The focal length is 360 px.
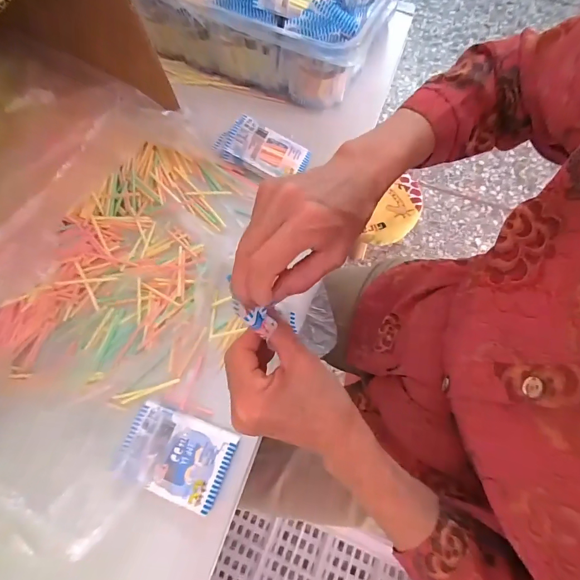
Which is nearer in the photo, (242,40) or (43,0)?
(43,0)

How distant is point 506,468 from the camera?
237mm

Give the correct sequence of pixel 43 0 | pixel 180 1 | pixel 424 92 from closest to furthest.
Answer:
1. pixel 424 92
2. pixel 43 0
3. pixel 180 1

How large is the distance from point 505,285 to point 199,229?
13.44 inches

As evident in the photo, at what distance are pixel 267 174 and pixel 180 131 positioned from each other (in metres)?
0.123

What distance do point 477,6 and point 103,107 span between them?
1973mm

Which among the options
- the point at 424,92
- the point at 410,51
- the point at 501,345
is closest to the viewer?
the point at 501,345

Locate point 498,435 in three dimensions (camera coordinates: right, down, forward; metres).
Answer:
(0.144, 0.099, 0.247)

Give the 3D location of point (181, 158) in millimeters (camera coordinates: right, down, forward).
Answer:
(-145, -178, 477)

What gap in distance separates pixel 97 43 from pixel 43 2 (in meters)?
0.054

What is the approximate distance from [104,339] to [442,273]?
1.283 feet

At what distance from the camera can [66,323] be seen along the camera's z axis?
0.415 m

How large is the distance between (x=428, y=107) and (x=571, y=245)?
15.5cm

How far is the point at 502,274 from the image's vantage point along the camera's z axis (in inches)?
10.46

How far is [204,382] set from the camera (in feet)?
1.290

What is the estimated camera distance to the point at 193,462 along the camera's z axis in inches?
14.45

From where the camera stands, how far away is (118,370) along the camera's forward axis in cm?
40.0

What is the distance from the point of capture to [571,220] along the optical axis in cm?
22.1

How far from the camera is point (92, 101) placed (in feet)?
1.371

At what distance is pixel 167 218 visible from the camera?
458 millimetres

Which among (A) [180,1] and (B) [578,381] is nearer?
(B) [578,381]

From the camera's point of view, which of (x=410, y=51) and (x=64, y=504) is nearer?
(x=64, y=504)

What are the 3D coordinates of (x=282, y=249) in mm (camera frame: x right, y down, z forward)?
(-5, -25, 218)
